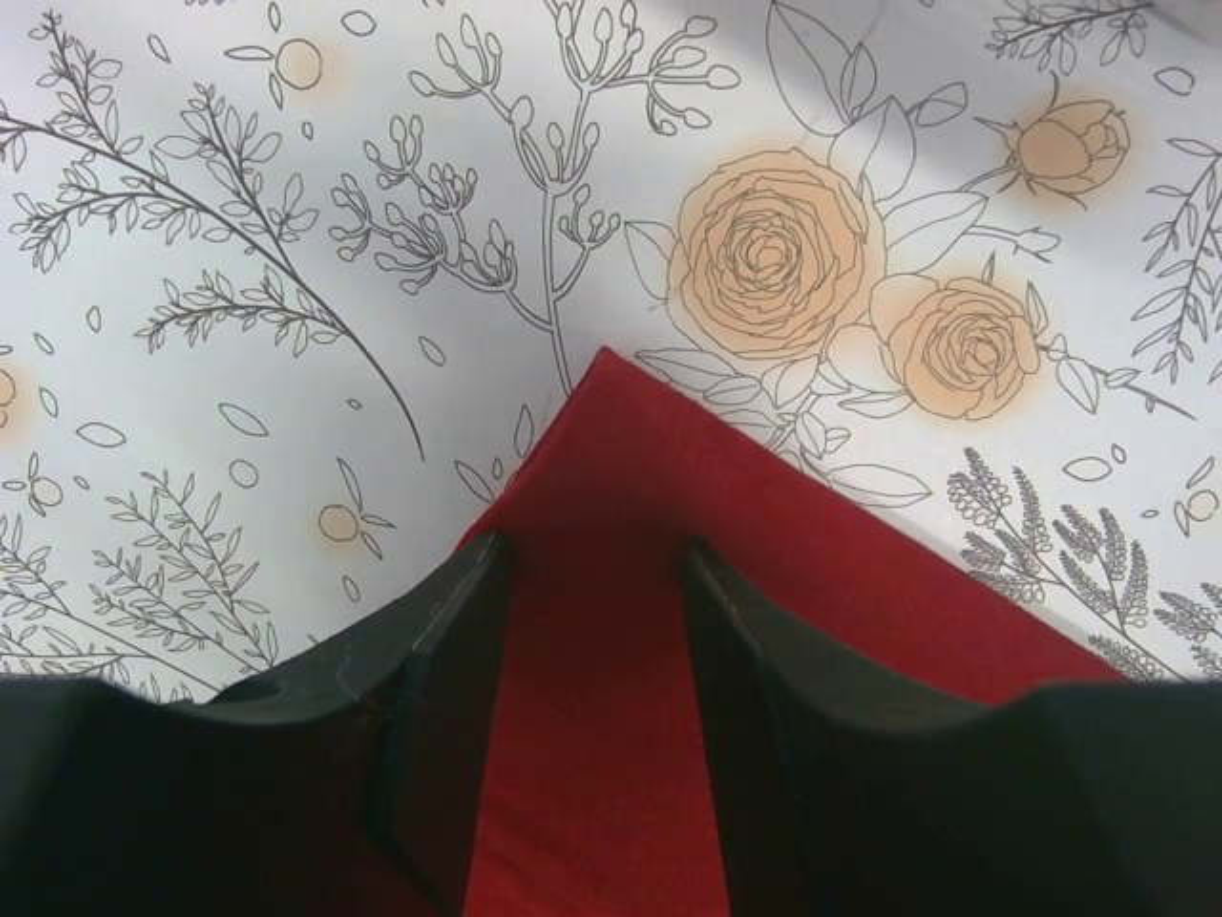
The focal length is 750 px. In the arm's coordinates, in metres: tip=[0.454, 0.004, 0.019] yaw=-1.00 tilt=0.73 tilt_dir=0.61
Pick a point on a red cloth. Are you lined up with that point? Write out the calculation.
Red cloth: pixel (596, 820)
Spot straight below the gripper: (589, 556)
Error right in the image ≈ 0.001 m
Error up in the image ≈ -0.055 m
Image right, in the arm's axes = (cos(yaw), sin(yaw)) = (cos(-1.00), sin(-1.00)) = (0.540, -0.841)
Image up, in the arm's axes = (-sin(yaw), cos(yaw)) = (0.841, 0.540)
Move = error right × image right + error up × image up = 0.001 × (0.540, -0.841) + (-0.055) × (0.841, 0.540) = (-0.046, -0.031) m
Target = tip + move = (0.454, 0.004) + (-0.046, -0.031) = (0.408, -0.027) m
Distance to move = √((-0.046)² + (-0.031)²) = 0.055 m
Lined up (within 0.02 m)? 0.055 ≥ 0.02, so no
